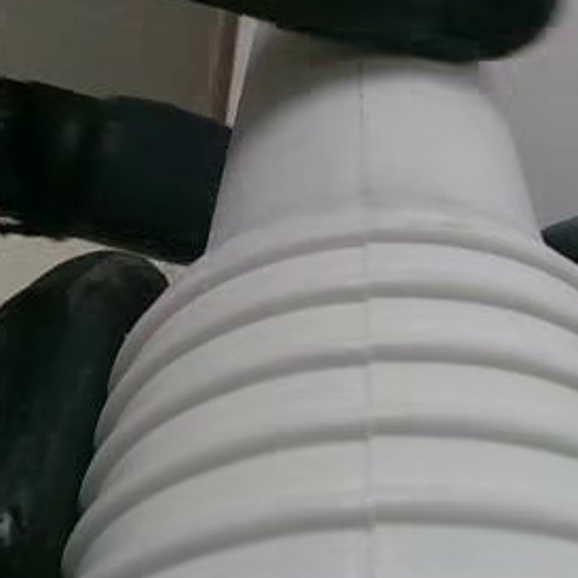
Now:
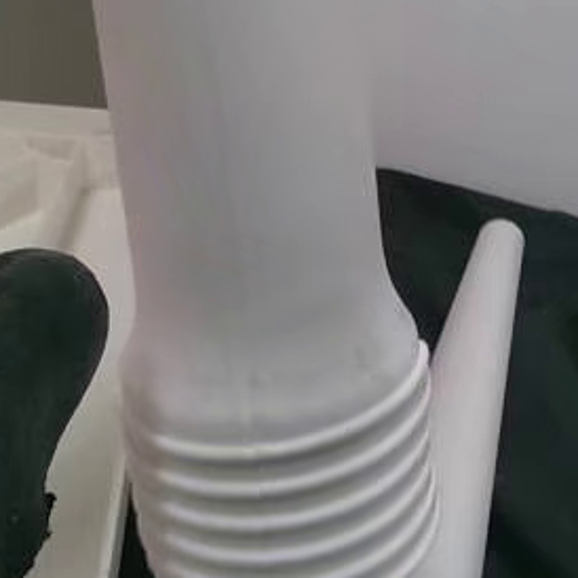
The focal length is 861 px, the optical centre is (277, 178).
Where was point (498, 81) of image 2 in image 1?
[556, 185]
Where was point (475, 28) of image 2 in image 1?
[535, 135]
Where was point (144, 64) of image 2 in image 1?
moved
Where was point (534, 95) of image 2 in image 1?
out of view
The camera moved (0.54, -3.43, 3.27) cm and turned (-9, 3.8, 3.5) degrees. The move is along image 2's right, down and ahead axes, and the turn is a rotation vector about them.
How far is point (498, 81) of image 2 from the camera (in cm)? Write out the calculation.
In image 1: (556, 185)
Lens distortion: small
Without the rotation = (556, 185) rotated by (9, -3.8, -3.5) degrees = (493, 35)
Parallax in y = 35 − 81 = -46 px
Pixels from centre = 35 − 178 = -143 px
Depth = (focal length × move down − pixels from centre × move ahead) / parallax = (861 × (-3.43) − (-143) × 3.27) / (-46) = (-2953.23 − (-467.61)) / (-46) = -2485.62 / (-46) = 54.0 cm
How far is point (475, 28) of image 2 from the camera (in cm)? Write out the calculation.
In image 1: (535, 135)
Lens distortion: small
Without the rotation = (535, 135) rotated by (9, -3.8, -3.5) degrees = (471, -15)
Parallax in y = -15 − 28 = -43 px
Pixels from centre = -15 − 178 = -193 px
Depth = (focal length × move down − pixels from centre × move ahead) / parallax = (861 × (-3.43) − (-193) × 3.27) / (-43) = (-2953.23 − (-631.11)) / (-43) = -2322.12 / (-43) = 54.0 cm
